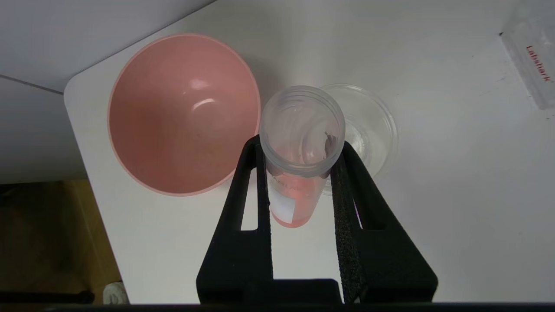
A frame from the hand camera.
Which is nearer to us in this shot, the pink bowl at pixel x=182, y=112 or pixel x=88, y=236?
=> the pink bowl at pixel x=182, y=112
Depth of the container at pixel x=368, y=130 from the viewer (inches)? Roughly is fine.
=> ~12 in
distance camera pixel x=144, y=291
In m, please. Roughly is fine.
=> ~0.34 m
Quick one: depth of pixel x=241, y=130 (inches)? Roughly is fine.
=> ~12 in
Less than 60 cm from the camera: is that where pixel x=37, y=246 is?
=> no
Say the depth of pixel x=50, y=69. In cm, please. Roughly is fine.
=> ~33 cm
